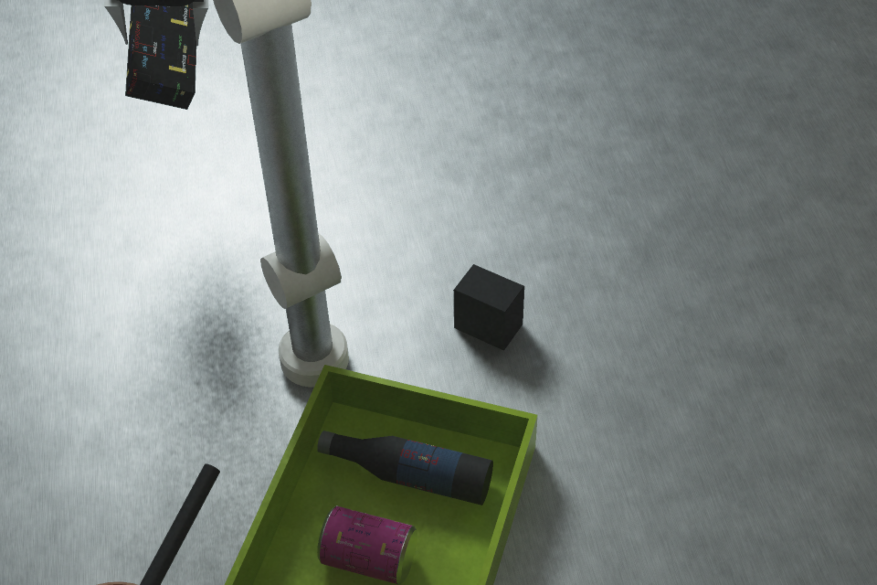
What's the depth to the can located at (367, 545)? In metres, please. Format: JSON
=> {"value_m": 1.55}
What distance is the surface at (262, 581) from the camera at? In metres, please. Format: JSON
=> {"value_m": 1.60}
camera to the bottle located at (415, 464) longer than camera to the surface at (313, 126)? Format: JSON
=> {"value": false}
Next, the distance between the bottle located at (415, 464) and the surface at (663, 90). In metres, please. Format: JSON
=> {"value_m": 0.91}
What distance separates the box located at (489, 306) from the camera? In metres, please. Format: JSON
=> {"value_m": 1.78}
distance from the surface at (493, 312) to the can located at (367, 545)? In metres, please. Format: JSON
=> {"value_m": 0.40}
